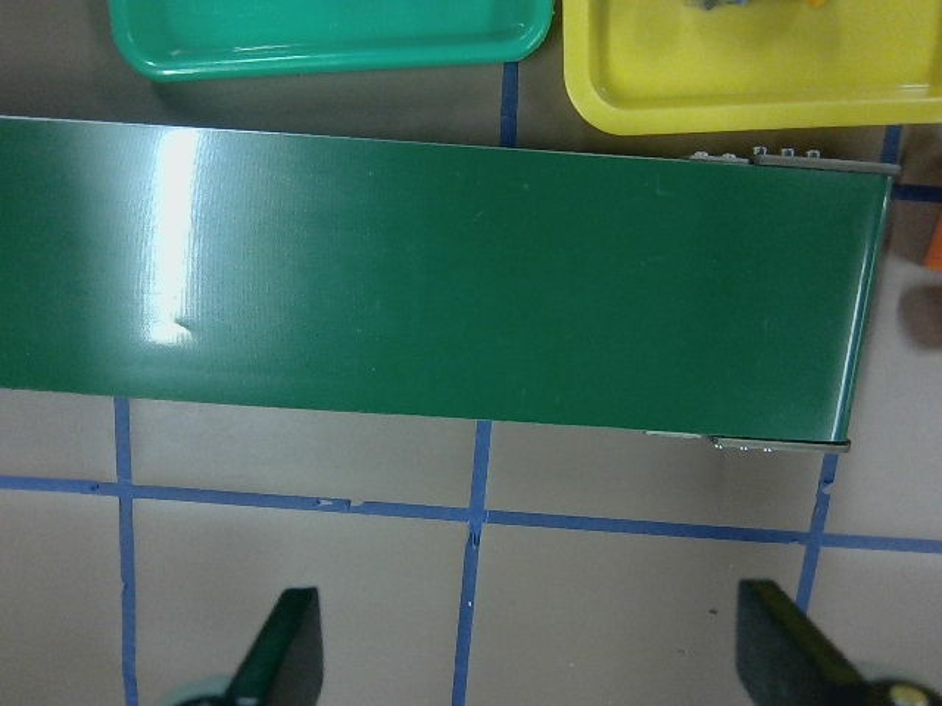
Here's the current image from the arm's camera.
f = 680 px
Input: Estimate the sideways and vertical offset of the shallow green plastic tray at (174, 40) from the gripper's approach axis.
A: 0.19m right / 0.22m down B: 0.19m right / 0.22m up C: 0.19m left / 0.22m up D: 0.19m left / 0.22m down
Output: C
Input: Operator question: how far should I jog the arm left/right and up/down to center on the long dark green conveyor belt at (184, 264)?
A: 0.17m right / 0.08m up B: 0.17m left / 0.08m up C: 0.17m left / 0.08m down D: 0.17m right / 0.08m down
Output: B
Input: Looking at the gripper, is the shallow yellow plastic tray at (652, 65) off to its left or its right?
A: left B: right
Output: B
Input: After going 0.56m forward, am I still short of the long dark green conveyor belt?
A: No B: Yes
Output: A
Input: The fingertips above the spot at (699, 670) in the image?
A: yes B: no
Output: A
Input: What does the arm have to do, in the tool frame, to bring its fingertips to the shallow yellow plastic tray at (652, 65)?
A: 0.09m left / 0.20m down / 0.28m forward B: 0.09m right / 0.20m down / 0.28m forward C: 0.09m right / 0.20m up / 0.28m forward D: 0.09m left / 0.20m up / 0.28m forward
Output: C
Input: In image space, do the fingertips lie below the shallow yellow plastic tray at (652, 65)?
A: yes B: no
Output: A
